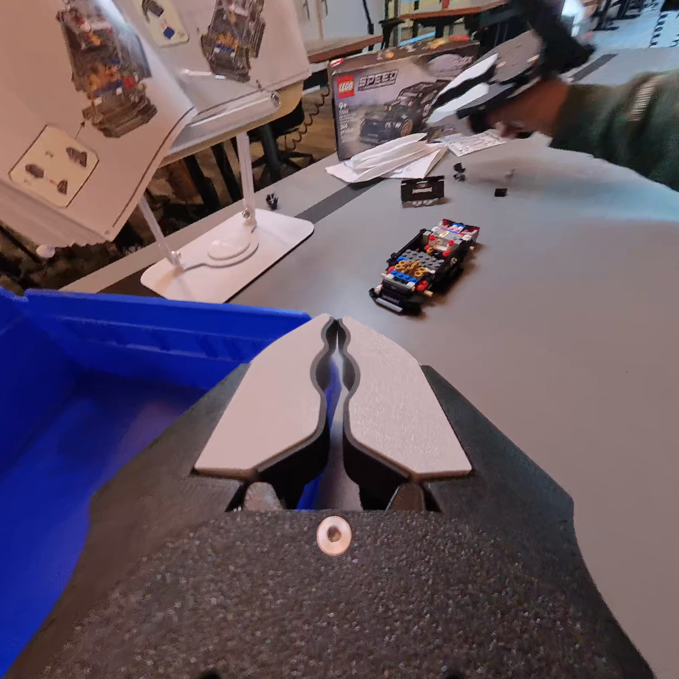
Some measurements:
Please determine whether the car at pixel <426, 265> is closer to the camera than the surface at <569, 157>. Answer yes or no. Yes
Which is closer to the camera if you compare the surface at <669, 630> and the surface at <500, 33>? The surface at <669, 630>
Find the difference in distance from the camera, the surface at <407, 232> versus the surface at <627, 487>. 22.0 centimetres
